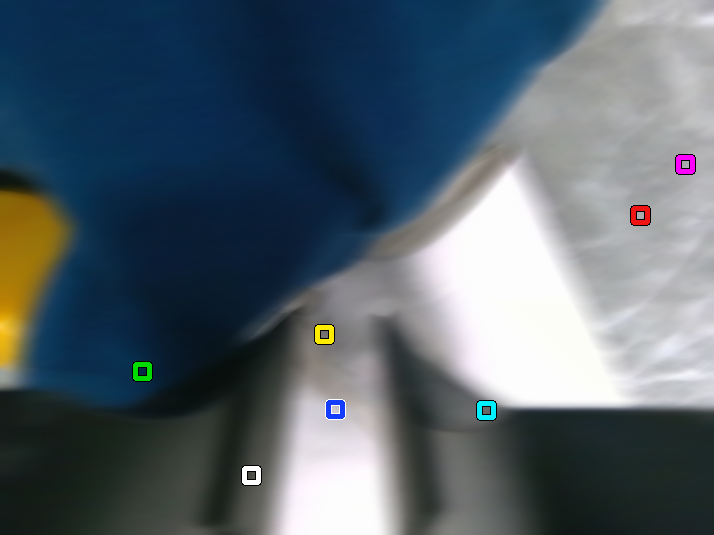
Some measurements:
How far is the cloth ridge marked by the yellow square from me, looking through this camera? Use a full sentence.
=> The distance between the camera and the cloth ridge marked by the yellow square comes out to 0.169 m.
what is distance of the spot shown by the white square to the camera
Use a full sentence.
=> In this image, the depth of the spot shown by the white square is roughly 0.088 m.
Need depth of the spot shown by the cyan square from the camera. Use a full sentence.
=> Looking through the camera, the spot shown by the cyan square is about 0.070 m away.
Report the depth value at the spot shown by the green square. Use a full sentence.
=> The spot shown by the green square appears at a camera distance of 0.095 m.
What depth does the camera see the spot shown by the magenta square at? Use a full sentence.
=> The depth of the spot shown by the magenta square is 0.176 m.
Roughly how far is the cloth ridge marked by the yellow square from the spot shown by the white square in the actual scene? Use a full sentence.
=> The real-world distance between the cloth ridge marked by the yellow square and the spot shown by the white square is approximately 0.083 m.
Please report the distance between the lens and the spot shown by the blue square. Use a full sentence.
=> Along the camera's viewing axis, the spot shown by the blue square is 0.189 m out.
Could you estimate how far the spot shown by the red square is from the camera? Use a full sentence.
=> Seen from the camera, the spot shown by the red square lies at a depth of 0.181 m.
